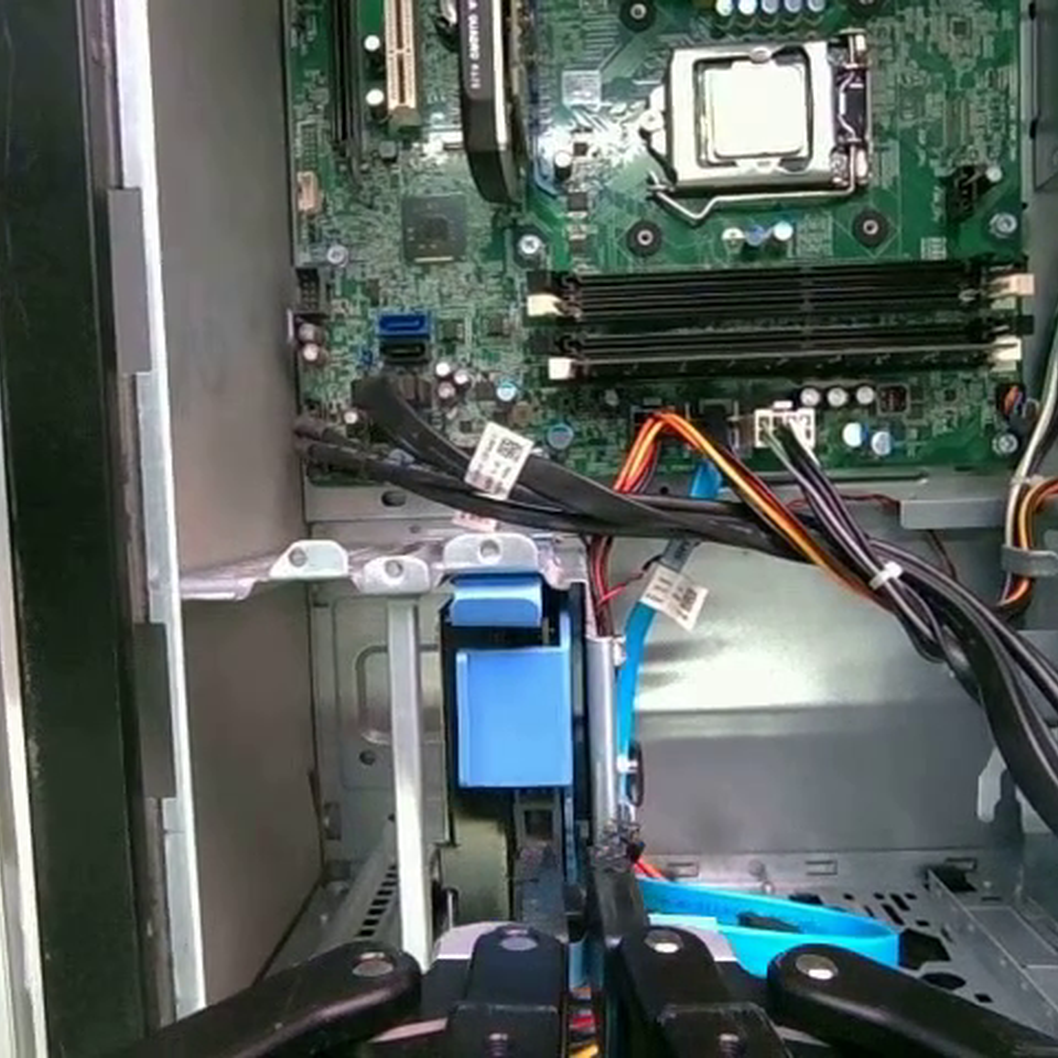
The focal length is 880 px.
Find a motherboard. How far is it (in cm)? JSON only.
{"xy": [587, 214], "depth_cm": 29.2}
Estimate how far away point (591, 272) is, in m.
0.293
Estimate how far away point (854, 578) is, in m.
0.241
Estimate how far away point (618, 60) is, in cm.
28.9
